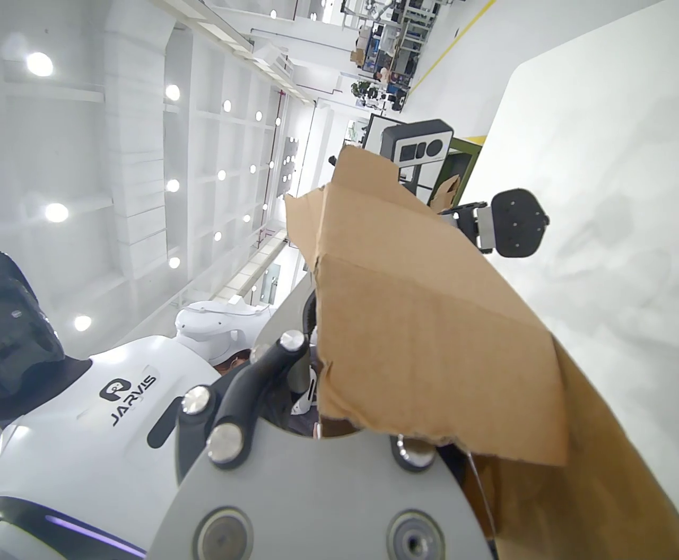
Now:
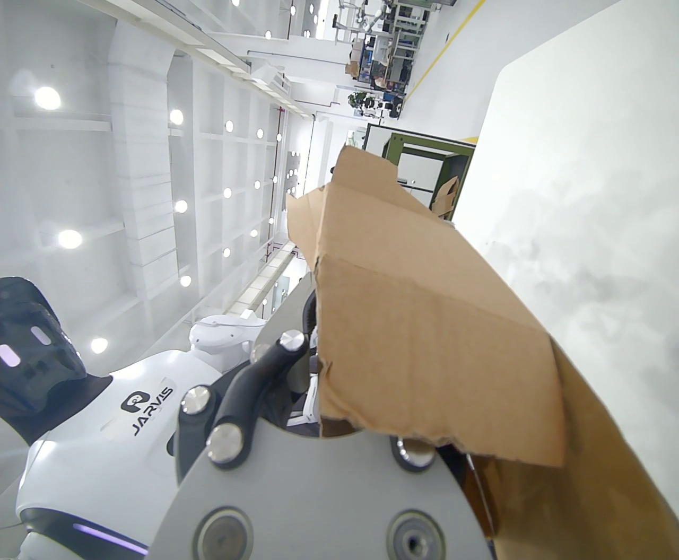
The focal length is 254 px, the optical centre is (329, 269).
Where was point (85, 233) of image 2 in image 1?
[72, 207]
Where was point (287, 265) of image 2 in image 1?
[278, 253]
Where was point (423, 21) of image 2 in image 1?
[433, 14]
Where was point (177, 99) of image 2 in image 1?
[174, 74]
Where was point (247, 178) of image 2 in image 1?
[243, 161]
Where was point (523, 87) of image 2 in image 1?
[537, 88]
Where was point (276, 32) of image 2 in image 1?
[281, 12]
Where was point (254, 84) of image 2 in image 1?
[255, 64]
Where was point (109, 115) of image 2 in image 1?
[103, 86]
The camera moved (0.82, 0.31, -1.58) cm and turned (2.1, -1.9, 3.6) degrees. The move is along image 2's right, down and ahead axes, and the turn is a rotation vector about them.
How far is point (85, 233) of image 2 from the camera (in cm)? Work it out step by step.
Match in image 1: (72, 207)
Lens distortion: too large to triangulate
Estimated depth ~ 369.1 cm
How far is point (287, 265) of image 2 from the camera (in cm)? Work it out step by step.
Match in image 1: (278, 253)
Lens distortion: small
Corrected for the turn = (278, 253) rotated by (-2.1, 1.9, -3.6) degrees = (286, 265)
Disparity in x = 286 - 287 = -1 px, too small to triangulate
Estimated depth ~ 705.1 cm
